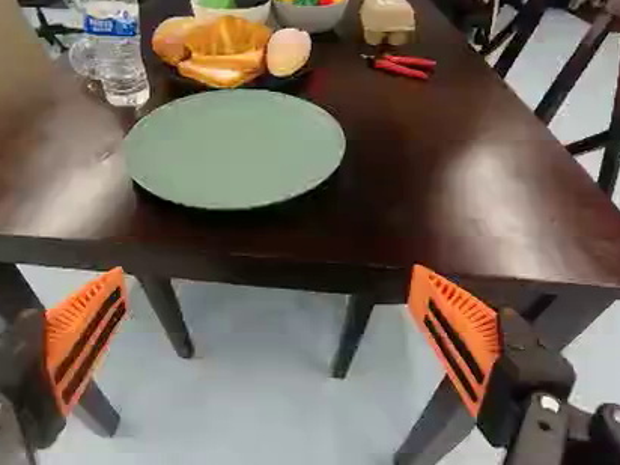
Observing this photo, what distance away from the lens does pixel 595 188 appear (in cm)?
40.2

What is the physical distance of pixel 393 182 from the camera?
393 millimetres

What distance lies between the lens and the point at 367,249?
0.324 m

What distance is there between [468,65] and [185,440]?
3.135ft

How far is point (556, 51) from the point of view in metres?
2.892

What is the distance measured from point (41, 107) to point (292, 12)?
0.490m

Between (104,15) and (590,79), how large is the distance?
120.64 inches

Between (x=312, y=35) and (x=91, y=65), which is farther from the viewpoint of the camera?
(x=312, y=35)

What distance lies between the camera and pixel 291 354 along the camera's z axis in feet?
3.198

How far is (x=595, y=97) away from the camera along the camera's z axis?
7.516 feet

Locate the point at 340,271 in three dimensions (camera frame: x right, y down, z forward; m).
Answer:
(0.025, 0.033, 0.318)

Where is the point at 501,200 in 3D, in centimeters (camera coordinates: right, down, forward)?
(19.0, -3.3, 38.1)

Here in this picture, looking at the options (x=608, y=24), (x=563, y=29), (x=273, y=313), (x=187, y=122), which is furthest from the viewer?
(x=563, y=29)

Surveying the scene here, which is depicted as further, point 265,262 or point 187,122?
point 187,122

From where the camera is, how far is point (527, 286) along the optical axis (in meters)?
0.319

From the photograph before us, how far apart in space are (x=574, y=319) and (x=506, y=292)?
0.328 ft

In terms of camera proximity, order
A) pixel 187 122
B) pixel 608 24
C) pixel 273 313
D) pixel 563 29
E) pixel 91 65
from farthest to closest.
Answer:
pixel 563 29 > pixel 273 313 > pixel 608 24 > pixel 91 65 > pixel 187 122

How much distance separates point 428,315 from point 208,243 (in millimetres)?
200

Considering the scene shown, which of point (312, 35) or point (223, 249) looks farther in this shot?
point (312, 35)

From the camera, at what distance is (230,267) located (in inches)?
12.55

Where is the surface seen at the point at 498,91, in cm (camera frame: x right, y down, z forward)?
(28.6, -21.7, 56.7)

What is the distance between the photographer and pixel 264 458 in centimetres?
81.5

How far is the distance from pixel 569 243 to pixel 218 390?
80.4cm
